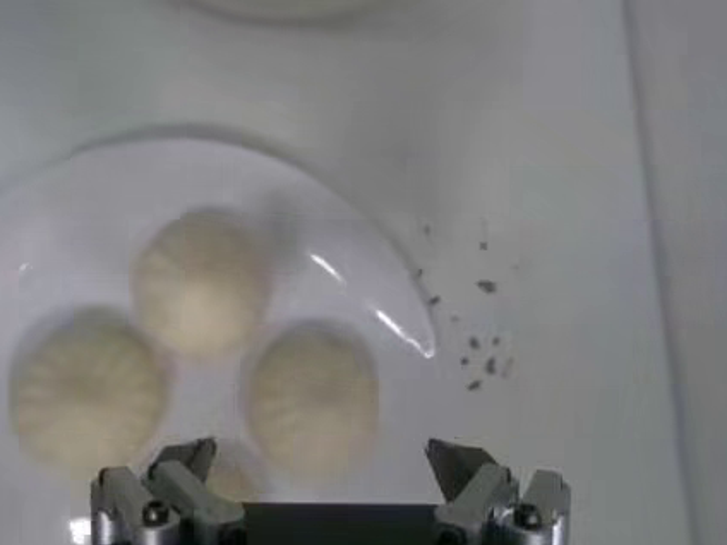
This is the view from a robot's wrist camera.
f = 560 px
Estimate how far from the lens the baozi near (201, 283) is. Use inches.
Looking through the camera, the baozi near (201, 283) is about 13 inches away.

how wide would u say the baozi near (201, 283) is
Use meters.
From the image, the width of the baozi near (201, 283) is estimated at 0.08 meters.

